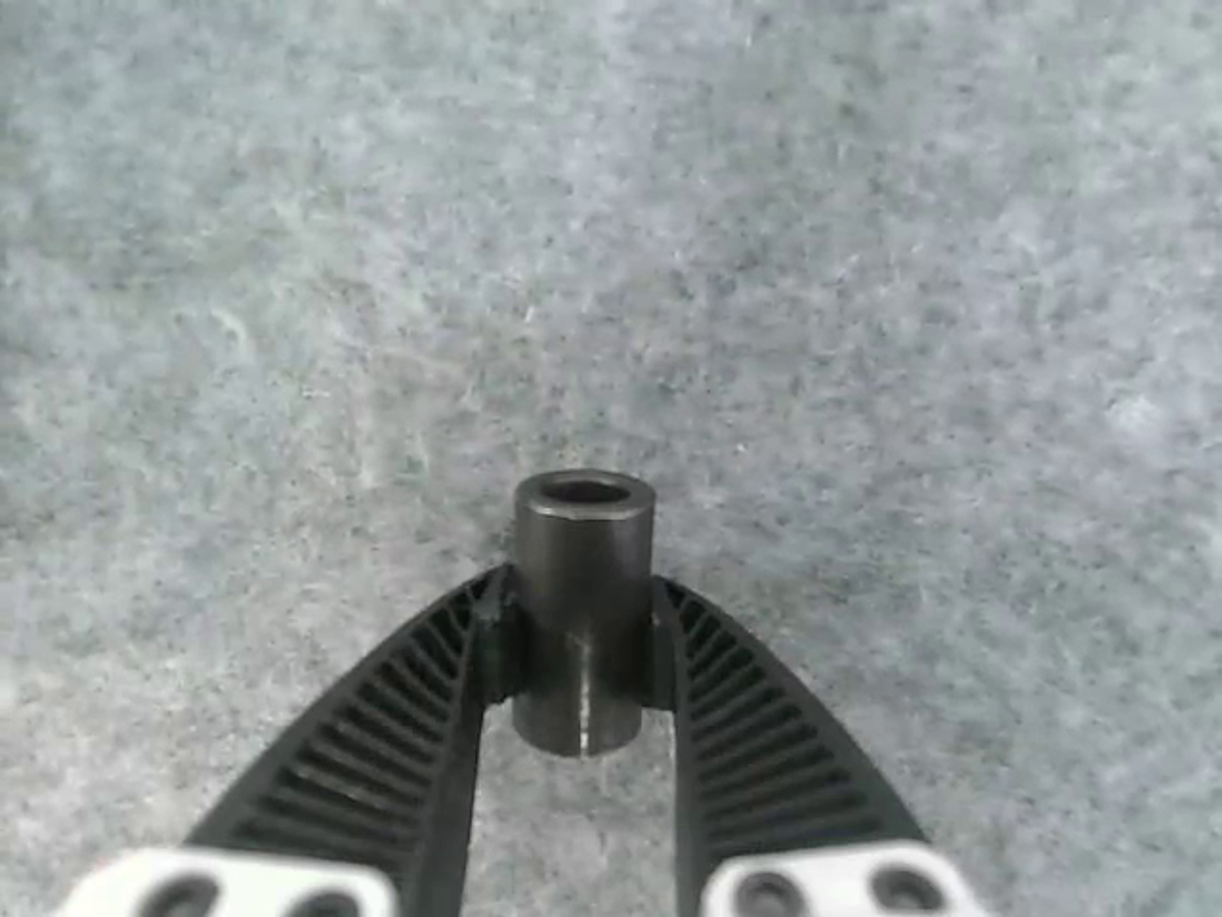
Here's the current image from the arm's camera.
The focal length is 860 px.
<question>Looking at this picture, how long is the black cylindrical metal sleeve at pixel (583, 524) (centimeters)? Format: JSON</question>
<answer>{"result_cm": 4.0}</answer>
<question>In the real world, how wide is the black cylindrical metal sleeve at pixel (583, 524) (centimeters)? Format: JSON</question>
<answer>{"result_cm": 1.7}</answer>
